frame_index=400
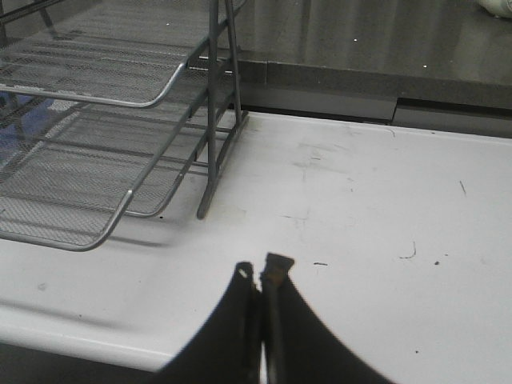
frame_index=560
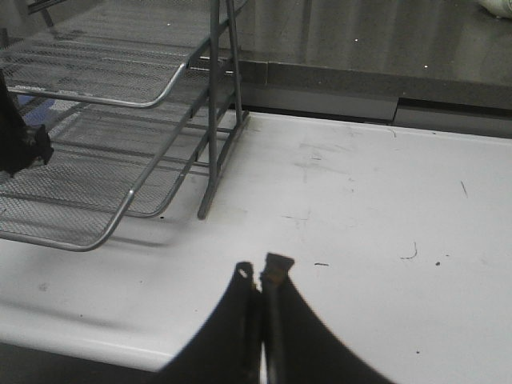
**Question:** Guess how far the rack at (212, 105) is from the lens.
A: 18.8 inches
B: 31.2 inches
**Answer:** A

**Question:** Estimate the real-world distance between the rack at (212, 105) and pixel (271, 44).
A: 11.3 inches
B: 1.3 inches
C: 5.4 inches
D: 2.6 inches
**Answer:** A

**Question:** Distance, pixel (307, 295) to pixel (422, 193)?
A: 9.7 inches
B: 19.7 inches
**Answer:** A

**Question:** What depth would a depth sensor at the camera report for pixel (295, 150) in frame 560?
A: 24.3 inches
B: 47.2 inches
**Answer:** A

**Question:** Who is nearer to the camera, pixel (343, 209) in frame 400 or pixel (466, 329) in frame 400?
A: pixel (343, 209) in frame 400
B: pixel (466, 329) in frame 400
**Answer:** B

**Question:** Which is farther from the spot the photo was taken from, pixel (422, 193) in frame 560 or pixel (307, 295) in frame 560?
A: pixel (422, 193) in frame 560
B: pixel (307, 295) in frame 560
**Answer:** A

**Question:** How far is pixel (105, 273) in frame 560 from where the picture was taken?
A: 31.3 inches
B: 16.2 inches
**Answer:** B

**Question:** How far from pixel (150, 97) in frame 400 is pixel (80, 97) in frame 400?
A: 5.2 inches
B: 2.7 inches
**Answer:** B

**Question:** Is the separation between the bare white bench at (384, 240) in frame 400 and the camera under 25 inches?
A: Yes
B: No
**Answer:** A

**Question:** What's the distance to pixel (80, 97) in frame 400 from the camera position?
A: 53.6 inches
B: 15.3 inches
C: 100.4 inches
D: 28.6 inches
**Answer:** B

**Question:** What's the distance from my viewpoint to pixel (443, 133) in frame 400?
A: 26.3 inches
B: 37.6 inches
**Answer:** A

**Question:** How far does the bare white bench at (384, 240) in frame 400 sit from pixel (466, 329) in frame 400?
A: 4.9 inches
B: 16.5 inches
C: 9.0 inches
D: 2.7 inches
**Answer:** A

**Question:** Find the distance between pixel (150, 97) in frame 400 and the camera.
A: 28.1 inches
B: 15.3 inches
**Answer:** B

